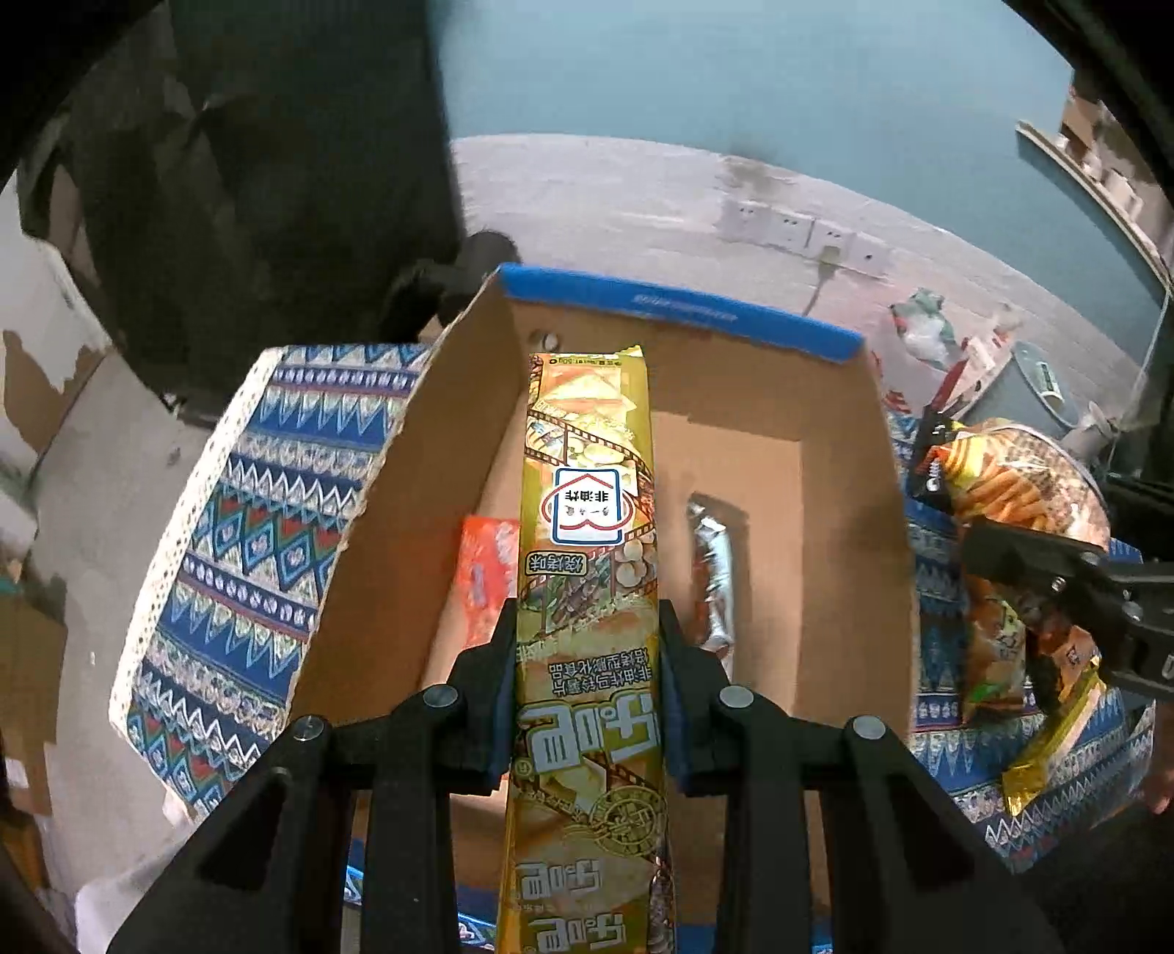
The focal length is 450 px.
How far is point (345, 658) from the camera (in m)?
0.16
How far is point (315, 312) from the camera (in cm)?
48.8
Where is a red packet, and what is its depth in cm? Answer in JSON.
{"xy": [485, 573], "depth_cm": 23.6}
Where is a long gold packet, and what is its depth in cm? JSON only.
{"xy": [588, 529], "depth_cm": 10.9}
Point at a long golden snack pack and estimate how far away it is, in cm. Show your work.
Location: (588, 588)
Edges: (514, 651), (659, 651)
Span in pixels = 659 − 514 = 145 px
True span ≈ 3.2 cm
Distance from the camera = focal length × true span / span in pixels = 450 × 3.2 / 145 = 9.9 cm
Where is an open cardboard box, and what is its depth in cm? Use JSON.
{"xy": [683, 309], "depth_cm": 23.7}
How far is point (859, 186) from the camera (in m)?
0.54
